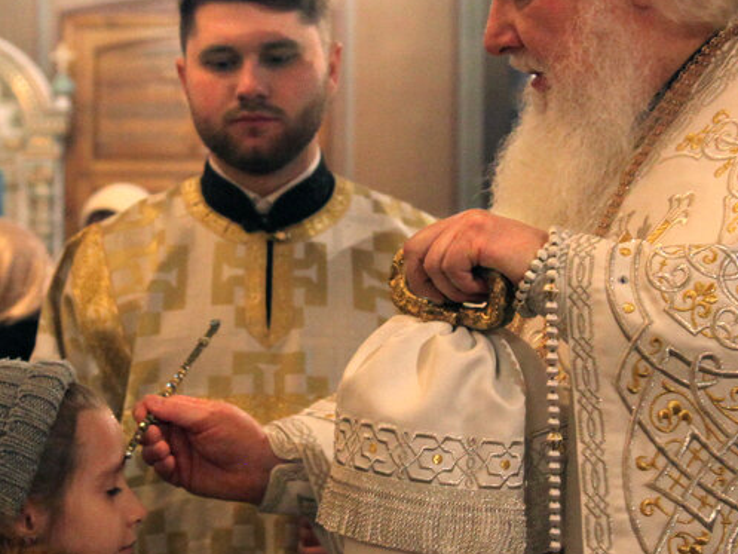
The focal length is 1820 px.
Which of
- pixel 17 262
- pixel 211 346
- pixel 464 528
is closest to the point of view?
pixel 464 528

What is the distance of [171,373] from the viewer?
2781 millimetres

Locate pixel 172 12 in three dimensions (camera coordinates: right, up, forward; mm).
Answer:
(-1399, 1894, 12948)

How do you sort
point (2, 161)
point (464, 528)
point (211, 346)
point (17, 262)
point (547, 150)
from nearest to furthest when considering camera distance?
point (464, 528), point (547, 150), point (211, 346), point (17, 262), point (2, 161)

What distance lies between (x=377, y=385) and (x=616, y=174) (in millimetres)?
478

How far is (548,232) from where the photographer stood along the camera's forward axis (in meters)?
1.77

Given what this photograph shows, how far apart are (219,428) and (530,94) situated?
1.83 ft

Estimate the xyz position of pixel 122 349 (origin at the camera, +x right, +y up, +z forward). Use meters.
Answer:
(-0.39, -0.11, 2.84)

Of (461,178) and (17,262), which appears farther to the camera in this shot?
(461,178)

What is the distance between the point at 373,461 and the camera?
5.72 feet

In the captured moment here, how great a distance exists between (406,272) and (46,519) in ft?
1.98

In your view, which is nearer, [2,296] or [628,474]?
[628,474]

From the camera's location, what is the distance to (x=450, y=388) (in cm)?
173

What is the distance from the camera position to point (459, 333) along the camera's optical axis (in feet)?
5.81

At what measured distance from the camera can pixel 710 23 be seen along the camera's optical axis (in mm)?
2042

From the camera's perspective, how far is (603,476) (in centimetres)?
173

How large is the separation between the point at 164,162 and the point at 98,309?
10335 mm

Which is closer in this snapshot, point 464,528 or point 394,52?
point 464,528

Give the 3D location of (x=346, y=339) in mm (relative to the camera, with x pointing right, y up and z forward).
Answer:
(-35, -97, 2834)

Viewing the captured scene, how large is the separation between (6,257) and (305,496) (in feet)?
7.65

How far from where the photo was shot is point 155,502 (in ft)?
9.11

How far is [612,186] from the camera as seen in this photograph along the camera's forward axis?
209 cm

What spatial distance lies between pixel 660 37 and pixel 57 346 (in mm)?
1224
